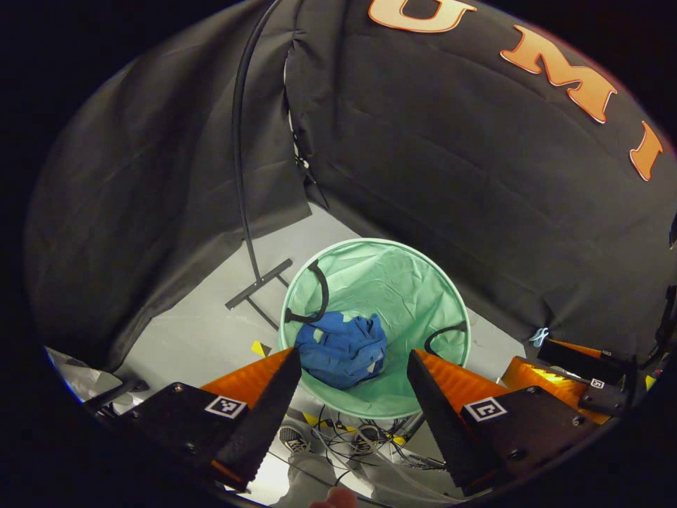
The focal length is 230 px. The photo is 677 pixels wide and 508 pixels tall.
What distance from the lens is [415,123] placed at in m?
0.52

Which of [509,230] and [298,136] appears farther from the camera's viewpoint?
[298,136]

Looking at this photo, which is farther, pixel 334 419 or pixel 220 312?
pixel 220 312

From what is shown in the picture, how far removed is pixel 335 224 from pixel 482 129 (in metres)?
0.70

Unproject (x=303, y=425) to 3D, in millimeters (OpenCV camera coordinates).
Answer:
(-120, 566, 473)

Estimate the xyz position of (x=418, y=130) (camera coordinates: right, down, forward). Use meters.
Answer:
(0.220, -0.408, 0.528)

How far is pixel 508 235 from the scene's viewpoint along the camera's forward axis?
56.3 centimetres

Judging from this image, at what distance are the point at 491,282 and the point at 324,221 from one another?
2.431 ft

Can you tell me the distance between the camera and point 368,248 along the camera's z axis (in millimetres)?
411

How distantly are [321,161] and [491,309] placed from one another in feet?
3.27

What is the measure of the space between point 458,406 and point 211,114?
818mm

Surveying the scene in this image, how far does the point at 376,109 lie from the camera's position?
1.802 feet

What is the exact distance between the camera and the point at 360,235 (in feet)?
3.06

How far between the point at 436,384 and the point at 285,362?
9.3 centimetres

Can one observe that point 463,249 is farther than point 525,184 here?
Yes

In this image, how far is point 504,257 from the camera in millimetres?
618

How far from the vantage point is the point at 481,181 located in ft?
1.71

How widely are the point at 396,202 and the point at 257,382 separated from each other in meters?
0.75

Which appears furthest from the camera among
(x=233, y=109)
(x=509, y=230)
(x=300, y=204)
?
(x=300, y=204)

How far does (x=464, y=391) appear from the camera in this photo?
7.9cm

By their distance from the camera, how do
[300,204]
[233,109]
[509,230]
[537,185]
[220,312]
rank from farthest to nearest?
1. [300,204]
2. [220,312]
3. [509,230]
4. [537,185]
5. [233,109]

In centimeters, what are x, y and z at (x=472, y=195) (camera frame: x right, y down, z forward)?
(39.5, -20.0, 56.5)

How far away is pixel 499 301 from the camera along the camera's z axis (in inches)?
29.20
